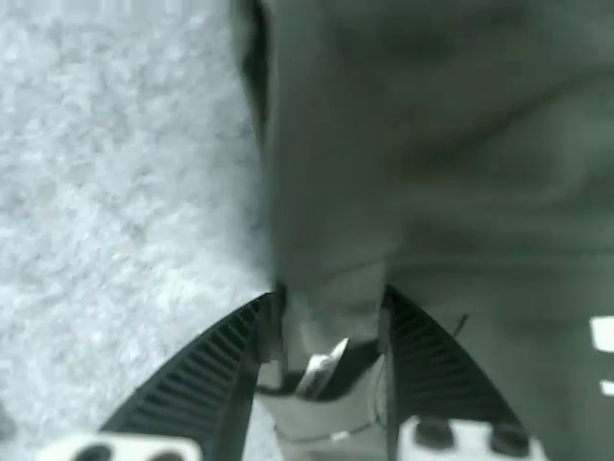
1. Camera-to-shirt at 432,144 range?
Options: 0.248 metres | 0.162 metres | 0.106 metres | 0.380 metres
0.106 metres
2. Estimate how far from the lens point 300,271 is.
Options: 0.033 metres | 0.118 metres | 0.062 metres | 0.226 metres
0.118 metres
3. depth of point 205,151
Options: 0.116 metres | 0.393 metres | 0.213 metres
0.116 metres
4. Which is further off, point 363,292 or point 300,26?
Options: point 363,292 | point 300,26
point 363,292
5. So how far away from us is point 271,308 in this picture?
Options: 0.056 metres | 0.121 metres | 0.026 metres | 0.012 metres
0.121 metres
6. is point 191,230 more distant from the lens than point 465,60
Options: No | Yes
Yes
